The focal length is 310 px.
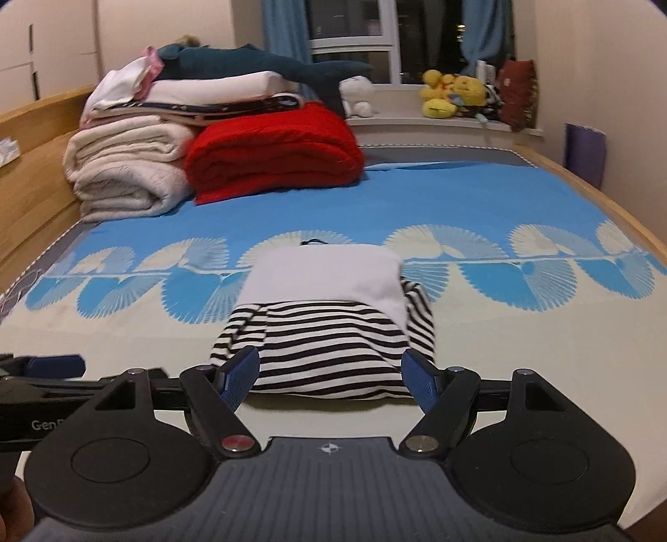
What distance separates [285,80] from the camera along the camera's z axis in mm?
925

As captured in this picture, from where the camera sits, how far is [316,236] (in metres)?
0.708

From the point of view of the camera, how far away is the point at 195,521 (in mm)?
35

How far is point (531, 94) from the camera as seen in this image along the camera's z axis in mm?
1053

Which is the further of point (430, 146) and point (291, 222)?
point (430, 146)

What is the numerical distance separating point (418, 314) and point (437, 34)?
7.390 feet

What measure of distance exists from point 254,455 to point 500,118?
1.707 metres

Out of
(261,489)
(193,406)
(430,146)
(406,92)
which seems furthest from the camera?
(406,92)

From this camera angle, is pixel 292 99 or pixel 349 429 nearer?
pixel 349 429

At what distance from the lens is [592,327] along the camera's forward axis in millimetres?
383

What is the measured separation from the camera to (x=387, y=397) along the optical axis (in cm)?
34.9

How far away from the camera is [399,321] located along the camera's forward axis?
1.219 feet

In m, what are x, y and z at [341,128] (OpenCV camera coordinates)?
(0.031, -0.501, 0.917)

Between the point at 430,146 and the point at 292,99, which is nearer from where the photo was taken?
the point at 292,99

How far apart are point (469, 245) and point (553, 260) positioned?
199 millimetres

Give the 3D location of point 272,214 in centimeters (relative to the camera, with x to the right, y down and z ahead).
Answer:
(-16.3, -19.0, 83.5)

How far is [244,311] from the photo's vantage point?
0.402 m

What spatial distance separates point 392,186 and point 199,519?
0.967 m

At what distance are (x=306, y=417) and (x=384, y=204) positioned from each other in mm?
628

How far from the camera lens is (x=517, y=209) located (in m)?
0.736

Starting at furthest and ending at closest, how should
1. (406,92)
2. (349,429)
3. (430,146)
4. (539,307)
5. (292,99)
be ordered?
1. (406,92)
2. (430,146)
3. (292,99)
4. (539,307)
5. (349,429)

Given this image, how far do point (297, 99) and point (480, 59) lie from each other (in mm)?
1342

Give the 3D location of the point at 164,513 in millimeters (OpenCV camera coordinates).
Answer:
(-27, 38, 35)
